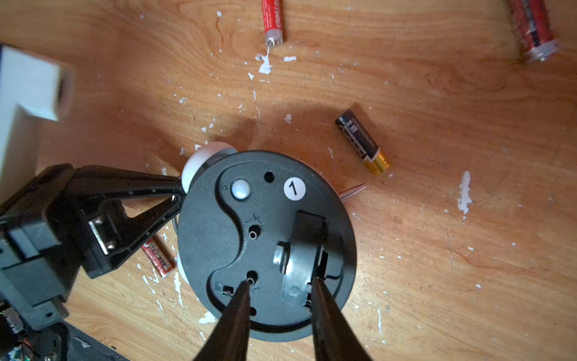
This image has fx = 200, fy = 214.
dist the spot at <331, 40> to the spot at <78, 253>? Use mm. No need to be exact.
224
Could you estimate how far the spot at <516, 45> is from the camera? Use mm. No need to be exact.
127
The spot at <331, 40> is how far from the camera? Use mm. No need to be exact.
151
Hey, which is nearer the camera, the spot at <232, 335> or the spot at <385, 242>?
spot at <232, 335>
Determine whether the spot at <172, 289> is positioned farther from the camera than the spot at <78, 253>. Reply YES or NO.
YES.
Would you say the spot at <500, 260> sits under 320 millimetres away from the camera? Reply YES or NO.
YES.
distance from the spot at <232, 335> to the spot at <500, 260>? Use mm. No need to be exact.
190
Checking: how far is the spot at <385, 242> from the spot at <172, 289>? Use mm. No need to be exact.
222
